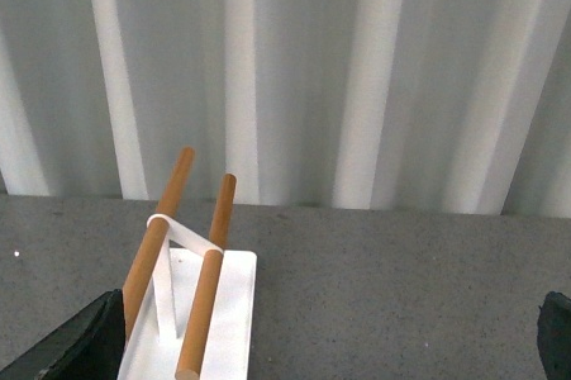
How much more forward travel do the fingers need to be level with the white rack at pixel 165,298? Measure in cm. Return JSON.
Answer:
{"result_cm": 26.2}
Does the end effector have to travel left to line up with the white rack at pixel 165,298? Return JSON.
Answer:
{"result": true}
